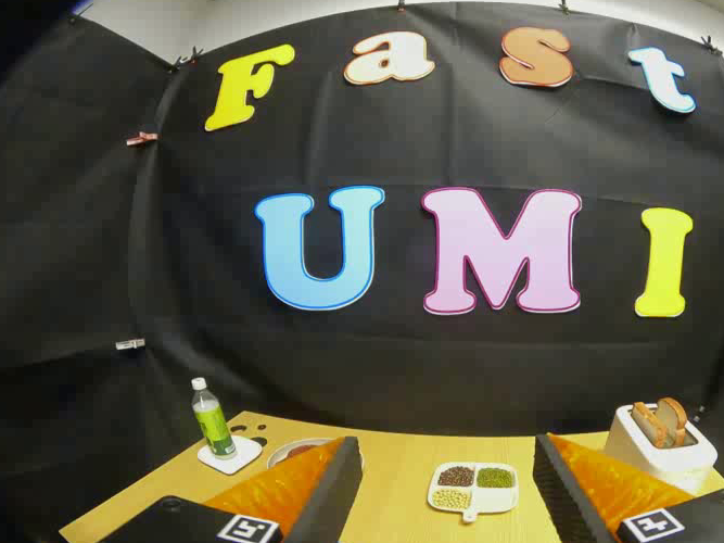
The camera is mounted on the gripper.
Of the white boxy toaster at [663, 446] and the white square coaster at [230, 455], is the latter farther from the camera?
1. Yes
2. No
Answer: 1. Yes
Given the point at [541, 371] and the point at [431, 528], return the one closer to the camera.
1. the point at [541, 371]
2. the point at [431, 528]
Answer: 2. the point at [431, 528]
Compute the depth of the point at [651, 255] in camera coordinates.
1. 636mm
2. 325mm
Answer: 1. 636mm
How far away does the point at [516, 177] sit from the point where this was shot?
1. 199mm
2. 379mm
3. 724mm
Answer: 3. 724mm
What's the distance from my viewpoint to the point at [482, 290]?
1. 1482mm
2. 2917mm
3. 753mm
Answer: 3. 753mm
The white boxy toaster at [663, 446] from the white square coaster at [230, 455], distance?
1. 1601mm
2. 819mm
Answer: 2. 819mm
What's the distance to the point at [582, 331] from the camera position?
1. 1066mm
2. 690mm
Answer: 2. 690mm
